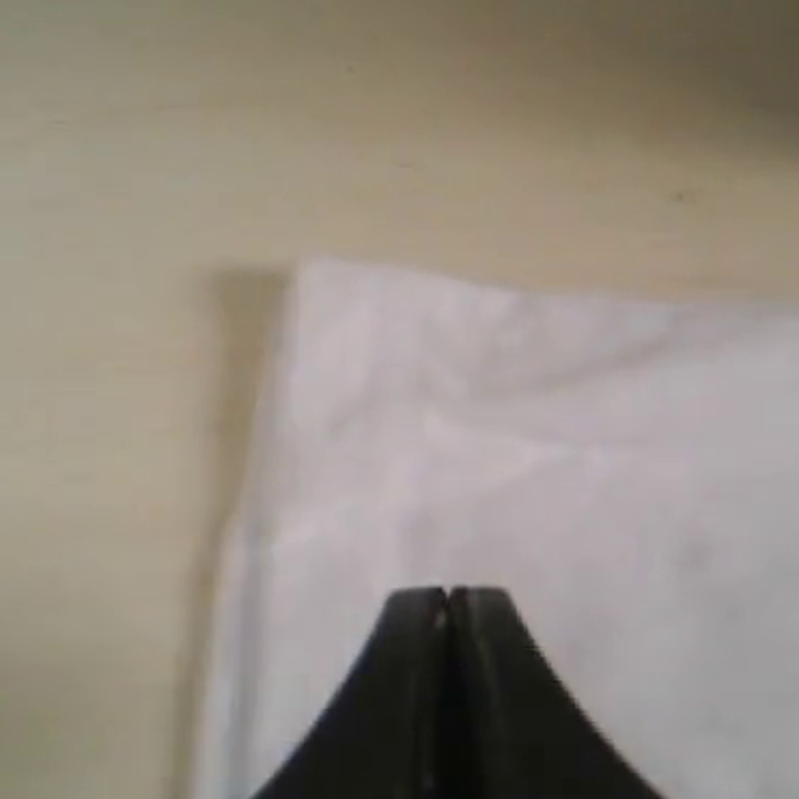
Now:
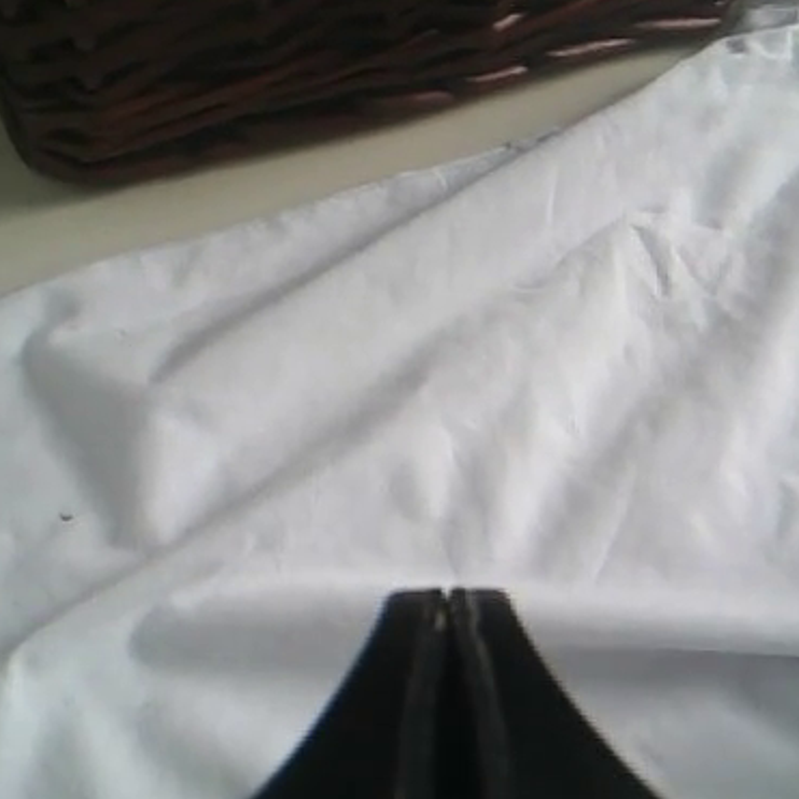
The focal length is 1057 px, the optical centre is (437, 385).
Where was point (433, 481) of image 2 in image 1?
out of view
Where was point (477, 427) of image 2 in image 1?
out of view
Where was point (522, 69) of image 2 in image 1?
out of view
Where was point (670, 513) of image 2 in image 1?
out of view
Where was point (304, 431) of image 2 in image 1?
out of view
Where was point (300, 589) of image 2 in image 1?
out of view
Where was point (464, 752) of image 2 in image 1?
on the gripper
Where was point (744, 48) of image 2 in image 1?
out of view
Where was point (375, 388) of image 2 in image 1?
out of view
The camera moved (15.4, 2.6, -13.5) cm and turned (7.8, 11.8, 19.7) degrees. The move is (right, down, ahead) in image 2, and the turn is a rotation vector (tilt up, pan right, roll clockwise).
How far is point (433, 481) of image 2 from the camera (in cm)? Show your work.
Same point in image 1: out of view, so can't triangulate
Depth ≈ 29.3 cm
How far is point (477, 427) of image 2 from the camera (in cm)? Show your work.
Same point in image 1: out of view, so can't triangulate
Depth ≈ 30.2 cm
